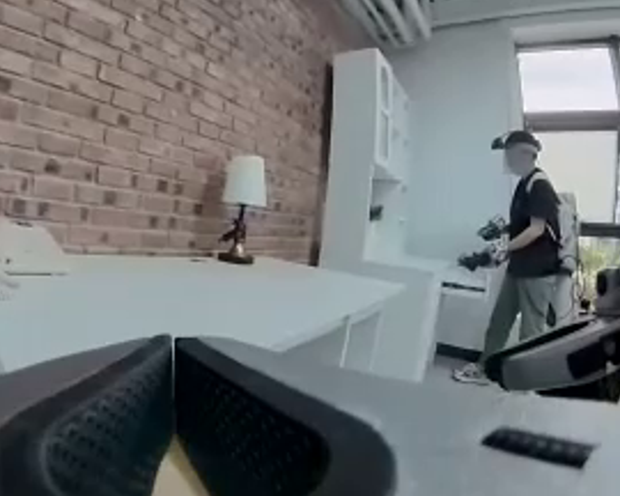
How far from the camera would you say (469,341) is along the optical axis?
2.84m

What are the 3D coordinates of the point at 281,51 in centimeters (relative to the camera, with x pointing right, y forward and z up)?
(-8.3, 150.7, 91.5)

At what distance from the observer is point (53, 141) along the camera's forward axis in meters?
0.65

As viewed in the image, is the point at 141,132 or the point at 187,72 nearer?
the point at 141,132

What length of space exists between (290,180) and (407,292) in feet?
2.55

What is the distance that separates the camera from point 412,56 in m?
2.91

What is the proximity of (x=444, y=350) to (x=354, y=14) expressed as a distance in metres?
2.60

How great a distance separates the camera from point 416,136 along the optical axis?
293.5 centimetres

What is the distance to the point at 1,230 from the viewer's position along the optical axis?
469 mm

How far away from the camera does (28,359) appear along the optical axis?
0.26 metres

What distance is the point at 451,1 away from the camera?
8.799 ft

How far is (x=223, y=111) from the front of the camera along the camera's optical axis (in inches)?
47.64

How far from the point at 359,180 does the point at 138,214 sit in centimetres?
123.9

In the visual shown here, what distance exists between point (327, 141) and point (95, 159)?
1499 millimetres

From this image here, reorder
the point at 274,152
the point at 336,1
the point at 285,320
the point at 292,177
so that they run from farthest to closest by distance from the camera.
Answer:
the point at 336,1, the point at 292,177, the point at 274,152, the point at 285,320

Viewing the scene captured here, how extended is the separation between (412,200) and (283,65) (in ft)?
5.77

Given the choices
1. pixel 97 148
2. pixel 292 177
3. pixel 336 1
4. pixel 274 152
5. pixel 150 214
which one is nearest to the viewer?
pixel 97 148

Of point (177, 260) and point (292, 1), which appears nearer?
point (177, 260)

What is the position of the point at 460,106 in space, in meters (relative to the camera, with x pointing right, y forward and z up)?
(1.284, 2.822, 1.072)

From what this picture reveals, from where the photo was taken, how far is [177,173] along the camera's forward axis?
105.4cm

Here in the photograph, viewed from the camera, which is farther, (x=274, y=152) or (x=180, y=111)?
(x=274, y=152)

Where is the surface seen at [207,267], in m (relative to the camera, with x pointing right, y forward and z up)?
(-0.297, 1.025, -0.065)

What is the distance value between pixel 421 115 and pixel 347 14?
3.470 ft
